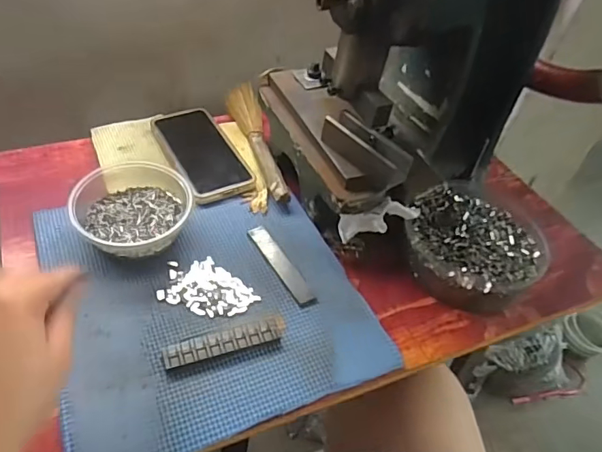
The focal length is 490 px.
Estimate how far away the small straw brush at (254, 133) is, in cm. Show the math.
Opposite edges: (238, 85), (279, 202)
Physical size across the line of sight ~ 15.2 cm
Size in the image = sqrt((279 - 238)**2 + (202 - 85)**2) = 124 px
Distance from the camera = focal length * physical size / size in the image = 490 * 15.2 / 124 = 60.1 cm
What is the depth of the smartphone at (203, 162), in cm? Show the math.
Opposite edges: (175, 112), (232, 196)
Physical size across the line of sight ~ 12.0 cm
Size in the image = sqrt((232 - 175)**2 + (196 - 112)**2) = 102 px
Distance from the camera = focal length * physical size / size in the image = 490 * 12.0 / 102 = 57.6 cm
